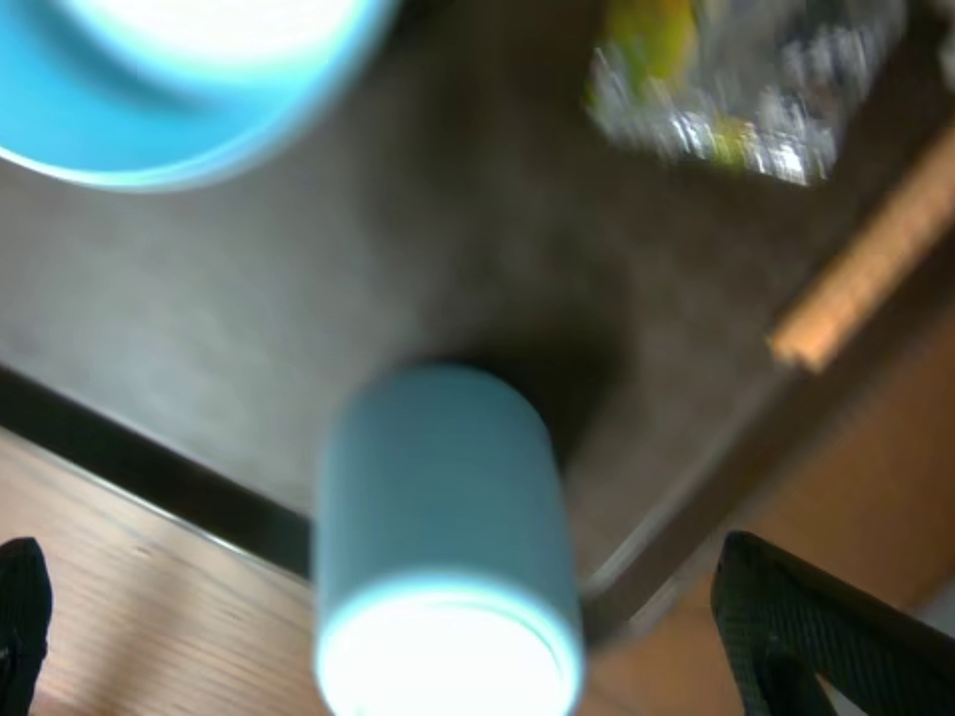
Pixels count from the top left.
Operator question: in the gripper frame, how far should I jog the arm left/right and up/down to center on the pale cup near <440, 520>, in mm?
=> right: 12, down: 21
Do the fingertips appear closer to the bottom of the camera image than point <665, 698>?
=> no
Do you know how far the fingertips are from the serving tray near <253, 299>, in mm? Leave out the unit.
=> 118
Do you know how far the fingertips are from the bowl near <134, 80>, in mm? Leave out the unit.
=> 146
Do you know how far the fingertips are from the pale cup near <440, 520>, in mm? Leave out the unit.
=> 49
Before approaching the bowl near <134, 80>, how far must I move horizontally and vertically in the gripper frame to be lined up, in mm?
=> left: 67, up: 67
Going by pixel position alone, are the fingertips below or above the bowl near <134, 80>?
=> below
